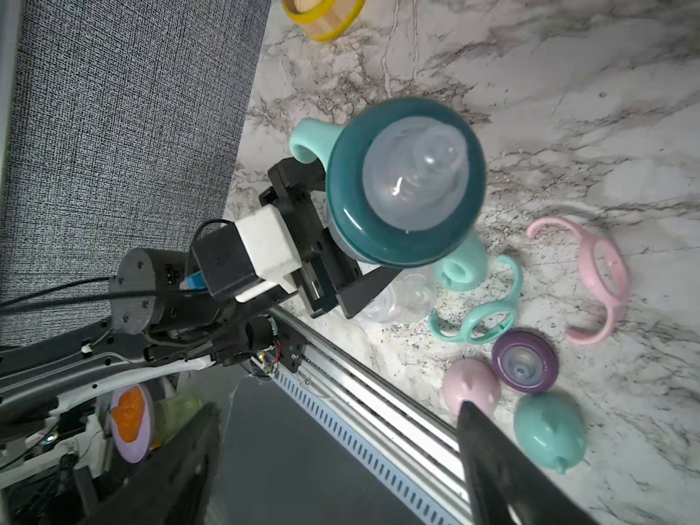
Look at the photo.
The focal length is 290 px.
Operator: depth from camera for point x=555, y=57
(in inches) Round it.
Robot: Estimated at 14 in.
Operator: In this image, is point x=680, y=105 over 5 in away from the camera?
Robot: yes
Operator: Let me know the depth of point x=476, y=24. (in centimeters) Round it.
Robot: It's about 41 cm away.
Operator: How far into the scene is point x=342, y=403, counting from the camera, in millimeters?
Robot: I'd say 518 mm.
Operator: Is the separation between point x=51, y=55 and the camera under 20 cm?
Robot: no
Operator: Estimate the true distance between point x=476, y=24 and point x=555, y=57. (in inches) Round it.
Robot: It comes to 5 in.
